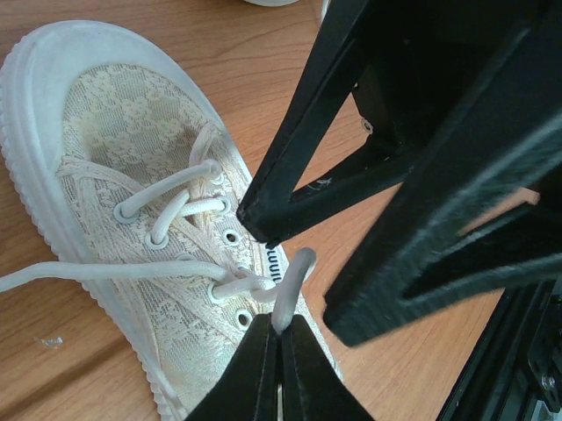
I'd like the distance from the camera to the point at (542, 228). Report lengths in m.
0.08 m
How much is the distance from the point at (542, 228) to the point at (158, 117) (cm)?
15 cm
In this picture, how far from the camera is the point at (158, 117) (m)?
0.16 m
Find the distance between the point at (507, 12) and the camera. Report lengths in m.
0.07 m
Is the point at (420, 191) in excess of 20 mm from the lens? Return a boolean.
True
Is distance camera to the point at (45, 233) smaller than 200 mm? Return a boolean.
True
